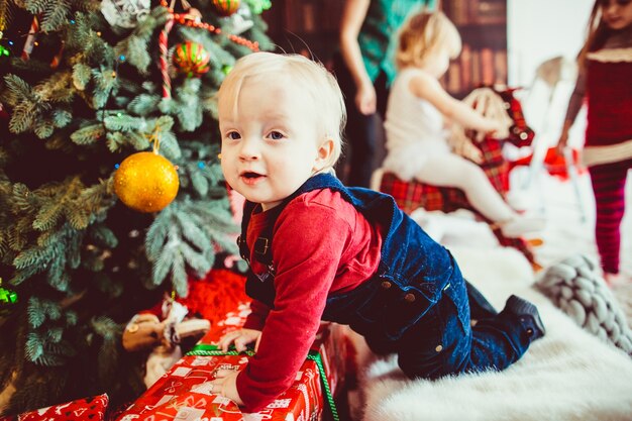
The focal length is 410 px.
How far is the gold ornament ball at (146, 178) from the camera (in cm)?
85.3
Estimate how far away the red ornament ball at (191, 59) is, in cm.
96.6
